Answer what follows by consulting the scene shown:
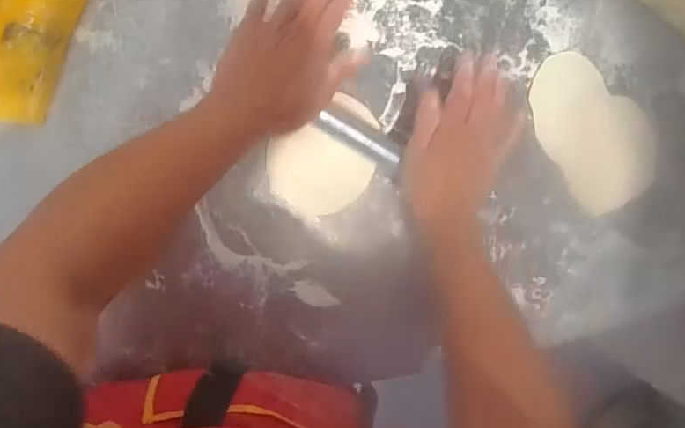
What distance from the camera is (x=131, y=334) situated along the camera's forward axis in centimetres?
46.7

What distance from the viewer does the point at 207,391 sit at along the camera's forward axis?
16.07 inches

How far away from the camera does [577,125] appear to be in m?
0.560

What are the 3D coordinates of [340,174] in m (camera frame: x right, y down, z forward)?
(-0.002, -0.035, 0.487)

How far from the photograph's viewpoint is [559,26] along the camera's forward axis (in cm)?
54.6

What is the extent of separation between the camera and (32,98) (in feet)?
1.292

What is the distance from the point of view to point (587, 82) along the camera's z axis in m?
0.556

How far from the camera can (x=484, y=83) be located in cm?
48.2

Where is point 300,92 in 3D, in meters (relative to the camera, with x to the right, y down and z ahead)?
(-0.033, -0.097, 0.427)

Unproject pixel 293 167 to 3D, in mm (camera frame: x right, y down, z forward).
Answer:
(-43, -41, 475)

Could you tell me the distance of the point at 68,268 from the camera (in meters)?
0.275

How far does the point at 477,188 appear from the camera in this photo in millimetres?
474
